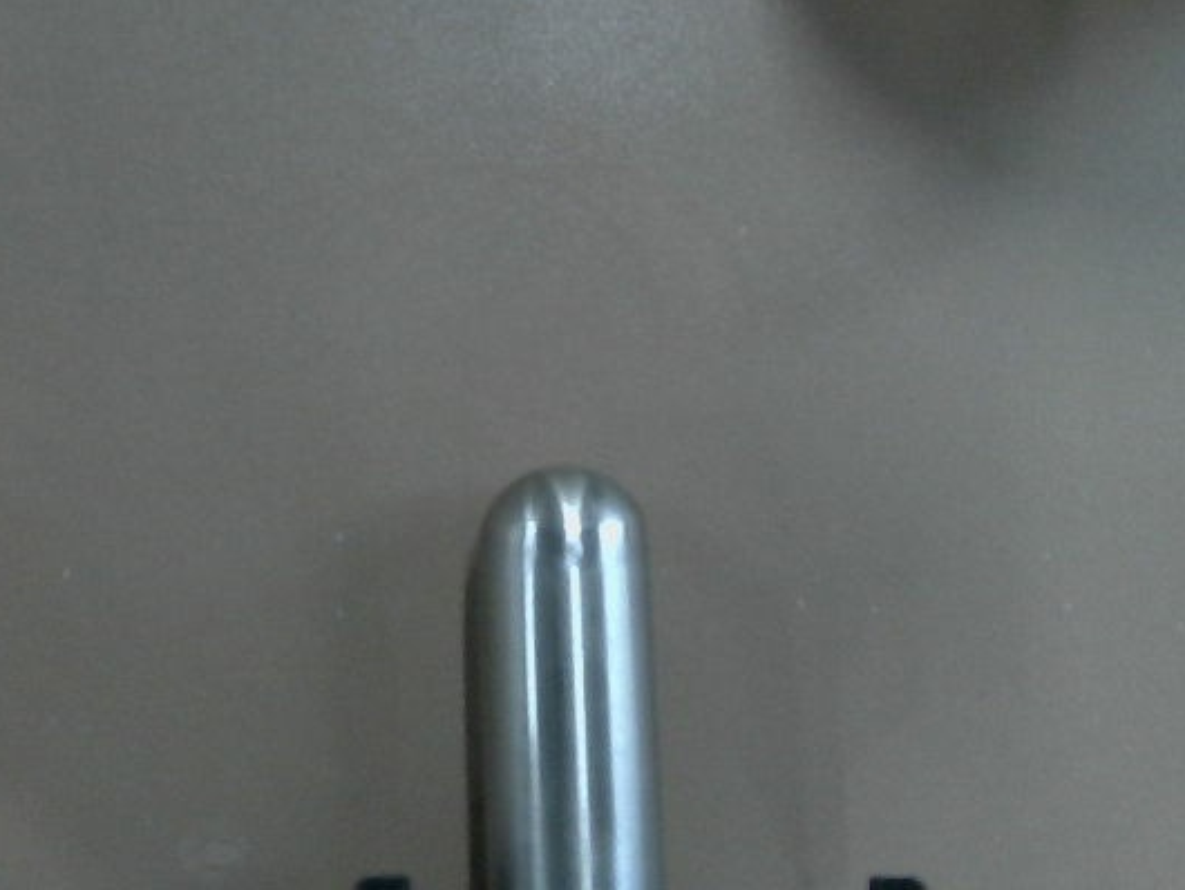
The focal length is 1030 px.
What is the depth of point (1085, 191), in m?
0.174
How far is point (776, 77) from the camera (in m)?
0.170
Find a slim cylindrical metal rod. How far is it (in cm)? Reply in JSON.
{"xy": [557, 598], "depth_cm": 14.6}
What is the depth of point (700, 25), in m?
0.170
